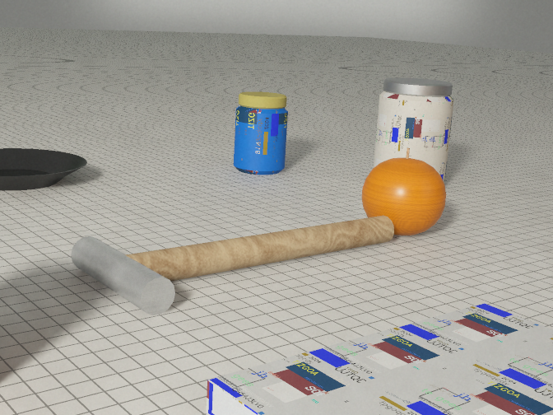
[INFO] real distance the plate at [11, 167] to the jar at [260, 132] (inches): 12
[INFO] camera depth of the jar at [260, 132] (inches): 40
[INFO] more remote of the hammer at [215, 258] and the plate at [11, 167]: plate
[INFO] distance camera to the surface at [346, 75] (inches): 106
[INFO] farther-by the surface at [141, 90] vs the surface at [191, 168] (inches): 33
